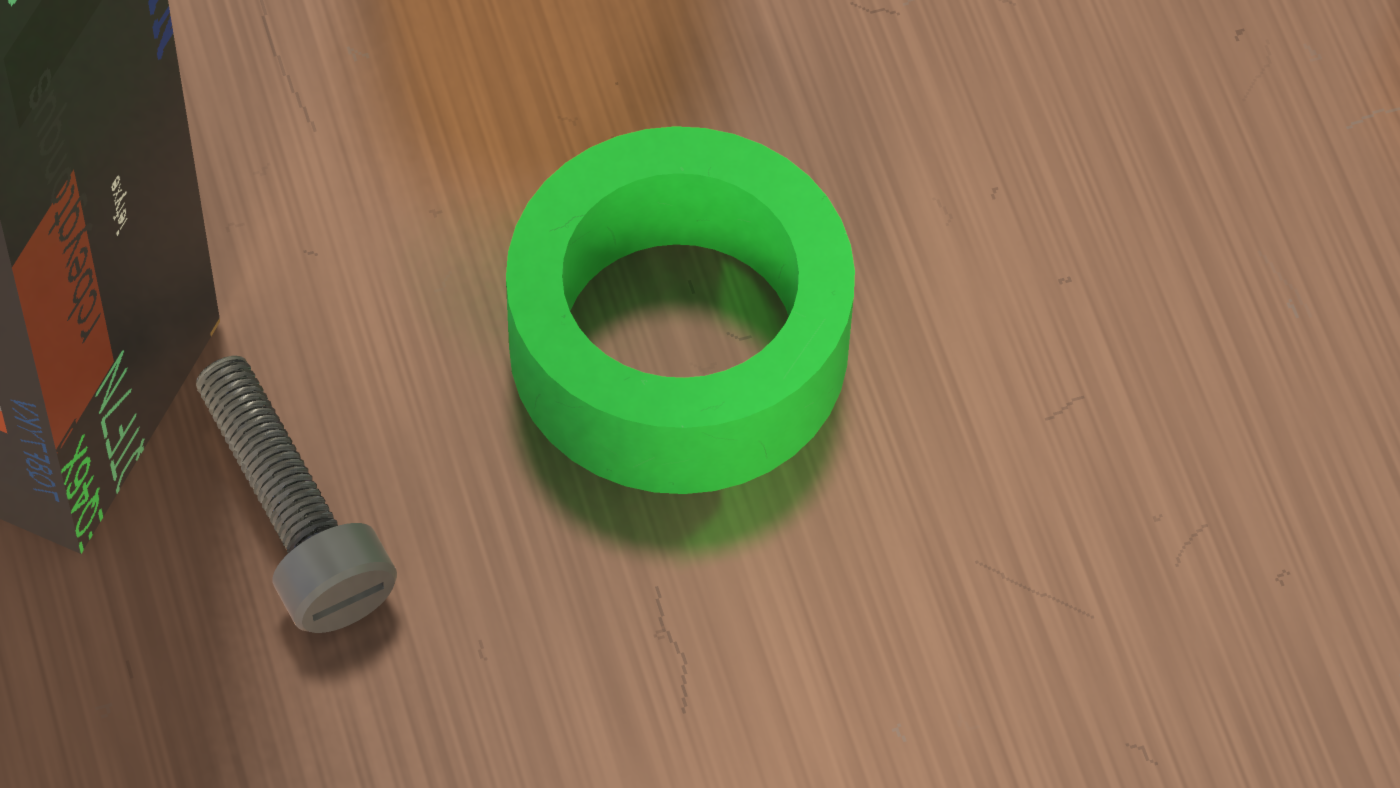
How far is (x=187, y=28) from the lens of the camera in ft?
2.050

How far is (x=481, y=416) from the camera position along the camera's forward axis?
59.5cm

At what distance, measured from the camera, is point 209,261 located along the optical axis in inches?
23.06

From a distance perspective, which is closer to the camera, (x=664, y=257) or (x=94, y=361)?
(x=94, y=361)

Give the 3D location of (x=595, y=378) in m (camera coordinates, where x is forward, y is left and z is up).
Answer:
(0.576, 0.014, 0.002)

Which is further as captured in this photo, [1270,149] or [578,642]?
[1270,149]

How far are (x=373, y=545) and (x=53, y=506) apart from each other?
0.043 meters

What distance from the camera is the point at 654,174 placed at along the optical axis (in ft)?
1.941

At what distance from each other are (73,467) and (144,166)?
4.5 cm

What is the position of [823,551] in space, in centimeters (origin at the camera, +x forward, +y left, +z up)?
(58.6, -1.7, -2.1)

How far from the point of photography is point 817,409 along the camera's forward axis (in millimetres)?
588

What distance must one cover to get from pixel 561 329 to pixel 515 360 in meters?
0.013

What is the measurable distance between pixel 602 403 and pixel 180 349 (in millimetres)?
60

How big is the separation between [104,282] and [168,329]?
32 millimetres

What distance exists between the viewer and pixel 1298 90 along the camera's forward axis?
2.043ft

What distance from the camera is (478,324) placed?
60.2cm

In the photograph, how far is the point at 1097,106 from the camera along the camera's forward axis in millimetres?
621

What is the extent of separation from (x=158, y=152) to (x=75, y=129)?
3.2 cm

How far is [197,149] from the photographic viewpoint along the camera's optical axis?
2.017ft

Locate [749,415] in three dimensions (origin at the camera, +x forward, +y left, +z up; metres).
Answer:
(0.574, -0.007, -0.003)
